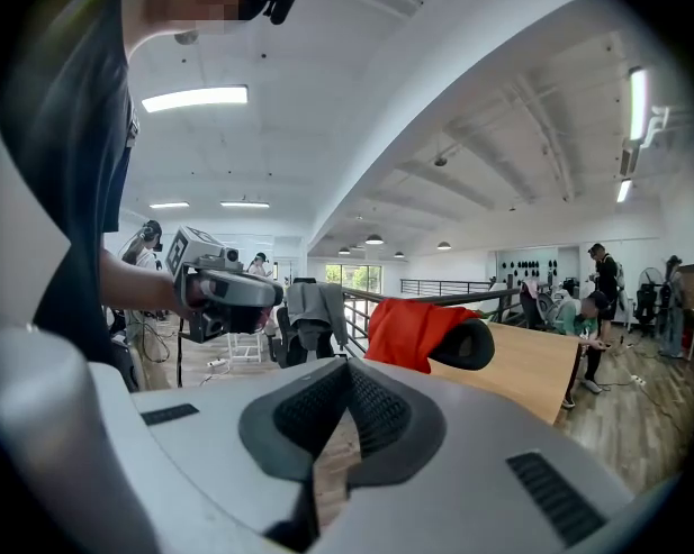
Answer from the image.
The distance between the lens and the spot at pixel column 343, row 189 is 217.7 centimetres.
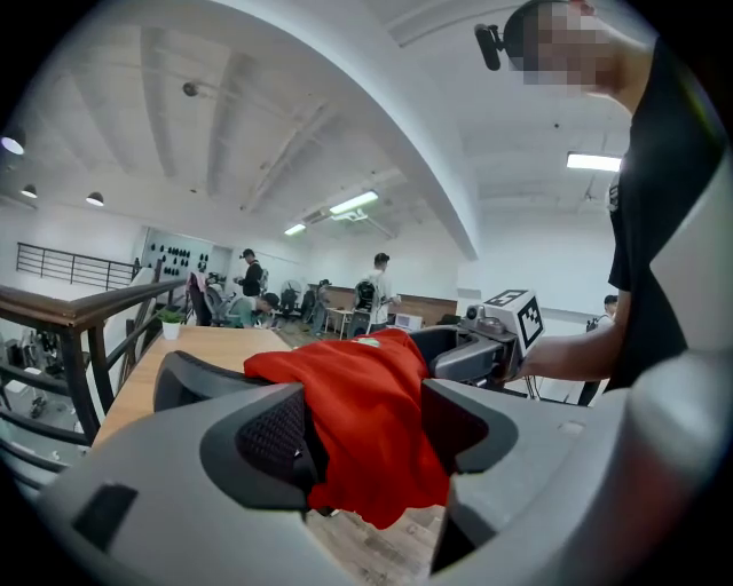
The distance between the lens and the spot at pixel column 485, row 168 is 194.6 centimetres.
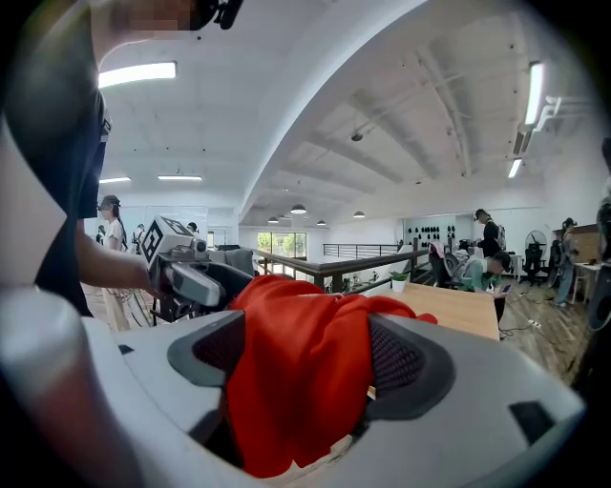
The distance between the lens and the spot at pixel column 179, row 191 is 392.1 centimetres.
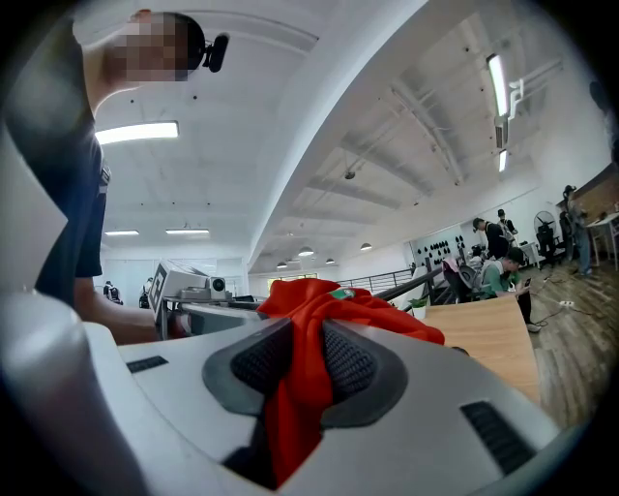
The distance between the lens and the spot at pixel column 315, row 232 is 661.6 centimetres.
